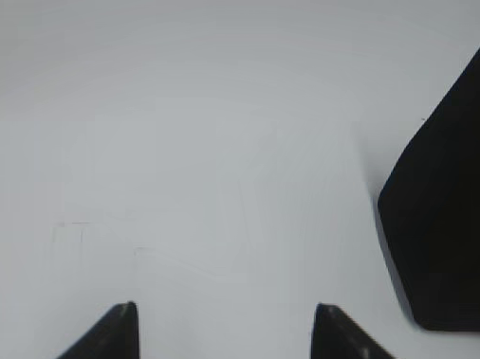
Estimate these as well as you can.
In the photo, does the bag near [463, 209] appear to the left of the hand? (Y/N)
N
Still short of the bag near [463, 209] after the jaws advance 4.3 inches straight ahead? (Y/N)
Y
